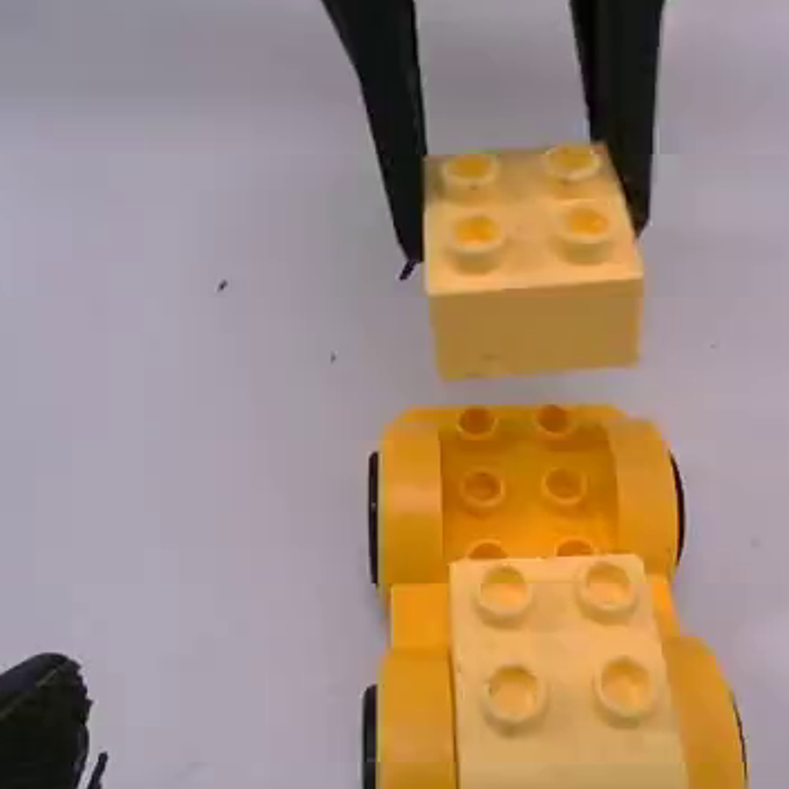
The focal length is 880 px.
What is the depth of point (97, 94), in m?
0.290
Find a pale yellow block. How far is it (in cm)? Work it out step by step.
Location: (573, 781)
Endpoints: (456, 735), (678, 728)
Size in pixels = √((678 − 456)² + (735 − 728)²) = 222 px
Actual size ≈ 3.2 cm
Depth = focal length × actual size ÷ size in pixels = 880 × 3.2 ÷ 222 = 12.7 cm
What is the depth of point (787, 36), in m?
0.352
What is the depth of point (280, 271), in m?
0.239
